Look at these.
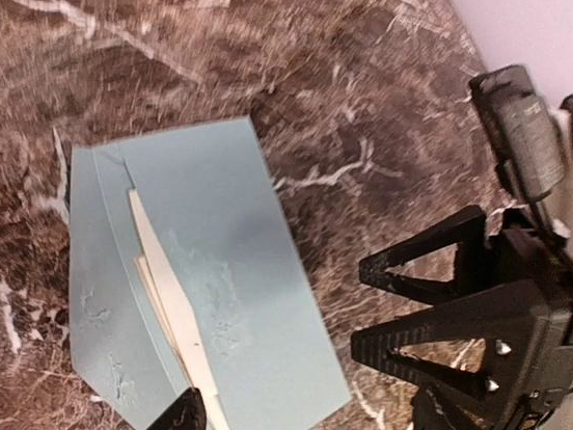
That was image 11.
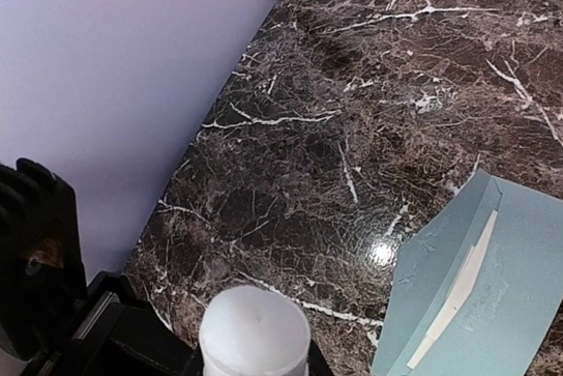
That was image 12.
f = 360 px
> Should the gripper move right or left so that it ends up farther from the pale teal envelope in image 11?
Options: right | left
right
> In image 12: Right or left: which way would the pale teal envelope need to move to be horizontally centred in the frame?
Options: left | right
left
